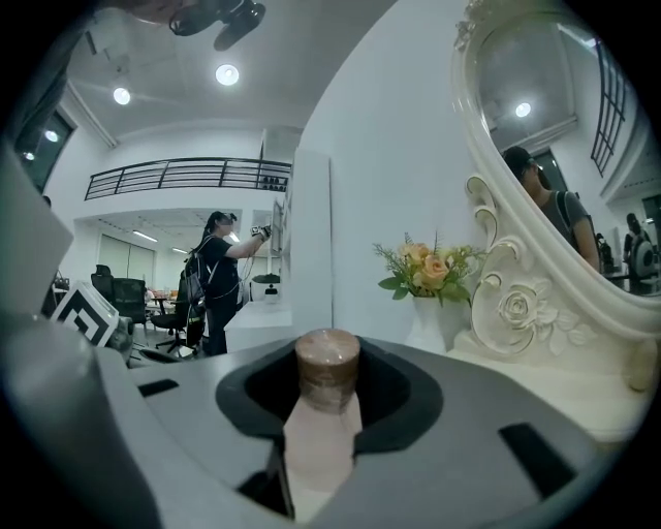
### The brown cap at (326, 365) to the spot at (436, 243), how far (mm)?
347

### How far is the brown cap at (326, 365) from where the picture was taken (mm)?
79

### Give me the difference in range between the spot at (226, 201) and the spot at (404, 178), the first being farther. In mm, please.
2139

